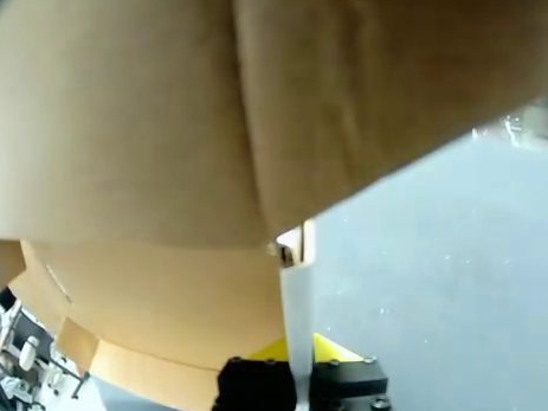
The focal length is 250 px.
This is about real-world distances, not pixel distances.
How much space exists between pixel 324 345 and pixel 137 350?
0.519ft

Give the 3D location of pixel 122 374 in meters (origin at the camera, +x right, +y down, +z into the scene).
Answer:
(-0.128, 0.127, 0.136)

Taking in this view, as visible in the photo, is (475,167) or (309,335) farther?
(475,167)

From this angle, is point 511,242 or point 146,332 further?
point 511,242

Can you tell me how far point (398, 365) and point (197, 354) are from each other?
144 mm

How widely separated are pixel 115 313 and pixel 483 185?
429mm

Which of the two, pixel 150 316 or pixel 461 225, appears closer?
pixel 150 316

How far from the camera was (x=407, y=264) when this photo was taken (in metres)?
0.210

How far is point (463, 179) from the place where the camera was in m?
0.281

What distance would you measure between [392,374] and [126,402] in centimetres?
28.0

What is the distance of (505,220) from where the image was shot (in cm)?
19.3

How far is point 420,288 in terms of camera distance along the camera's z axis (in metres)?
0.183

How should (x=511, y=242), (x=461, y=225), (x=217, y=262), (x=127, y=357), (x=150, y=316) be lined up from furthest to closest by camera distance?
(x=461, y=225)
(x=511, y=242)
(x=127, y=357)
(x=150, y=316)
(x=217, y=262)

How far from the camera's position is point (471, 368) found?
0.105 m

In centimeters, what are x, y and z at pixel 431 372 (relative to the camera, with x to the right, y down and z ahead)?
(11.1, 11.6, 12.0)

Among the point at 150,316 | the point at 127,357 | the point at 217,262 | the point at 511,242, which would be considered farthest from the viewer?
the point at 511,242

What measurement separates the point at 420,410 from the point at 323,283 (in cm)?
15.1

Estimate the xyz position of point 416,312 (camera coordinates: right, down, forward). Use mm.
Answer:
(117, 86, 166)

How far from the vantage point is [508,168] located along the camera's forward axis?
0.855 feet

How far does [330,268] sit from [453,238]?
5.48 inches

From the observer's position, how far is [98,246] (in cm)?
10.2

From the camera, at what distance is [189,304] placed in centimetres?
10.7

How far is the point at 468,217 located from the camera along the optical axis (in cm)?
22.3
